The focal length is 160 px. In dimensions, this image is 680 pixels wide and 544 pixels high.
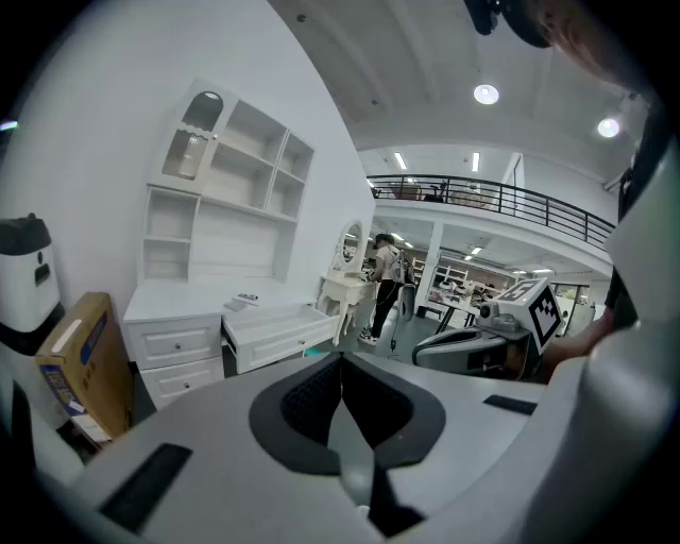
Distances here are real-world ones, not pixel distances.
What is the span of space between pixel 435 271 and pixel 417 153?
383.9cm

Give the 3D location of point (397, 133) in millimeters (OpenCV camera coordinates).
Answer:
(1594, -3808, 3405)

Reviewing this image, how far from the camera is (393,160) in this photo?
461.8cm

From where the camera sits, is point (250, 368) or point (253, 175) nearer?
point (250, 368)

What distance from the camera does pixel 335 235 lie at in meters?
2.034

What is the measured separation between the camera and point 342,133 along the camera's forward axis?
1600 millimetres

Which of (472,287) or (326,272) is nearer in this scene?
(326,272)

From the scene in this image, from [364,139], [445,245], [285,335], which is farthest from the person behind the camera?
[445,245]

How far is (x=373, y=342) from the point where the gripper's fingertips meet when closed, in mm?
2202

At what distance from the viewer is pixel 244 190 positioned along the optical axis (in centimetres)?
103.5

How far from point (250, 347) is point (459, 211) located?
183.54 inches

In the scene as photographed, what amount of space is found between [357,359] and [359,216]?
2492mm

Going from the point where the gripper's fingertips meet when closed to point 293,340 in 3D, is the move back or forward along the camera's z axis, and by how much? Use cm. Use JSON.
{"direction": "forward", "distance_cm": 58.6}

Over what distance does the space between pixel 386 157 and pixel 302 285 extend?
537.4 cm

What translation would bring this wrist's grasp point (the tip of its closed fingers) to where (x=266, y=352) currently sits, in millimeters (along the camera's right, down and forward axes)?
(-303, 266, 472)

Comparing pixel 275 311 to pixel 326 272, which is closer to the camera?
pixel 275 311

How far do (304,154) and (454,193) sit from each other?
13.956 feet

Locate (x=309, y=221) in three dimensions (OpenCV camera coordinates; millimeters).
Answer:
(-307, -544, 1624)

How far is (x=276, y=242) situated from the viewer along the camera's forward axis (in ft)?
4.514

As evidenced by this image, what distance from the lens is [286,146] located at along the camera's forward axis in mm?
1080

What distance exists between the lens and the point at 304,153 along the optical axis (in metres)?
1.183

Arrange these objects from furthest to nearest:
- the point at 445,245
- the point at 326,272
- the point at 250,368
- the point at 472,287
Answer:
the point at 445,245
the point at 472,287
the point at 326,272
the point at 250,368

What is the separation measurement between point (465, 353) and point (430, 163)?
6066mm

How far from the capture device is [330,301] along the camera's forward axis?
2.167m

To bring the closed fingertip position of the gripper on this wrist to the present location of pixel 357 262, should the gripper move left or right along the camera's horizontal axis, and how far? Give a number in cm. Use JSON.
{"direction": "right", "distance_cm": 28.9}

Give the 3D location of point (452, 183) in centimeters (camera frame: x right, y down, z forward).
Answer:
(305.4, -244.5, 349.5)

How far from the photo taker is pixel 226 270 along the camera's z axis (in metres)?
1.082
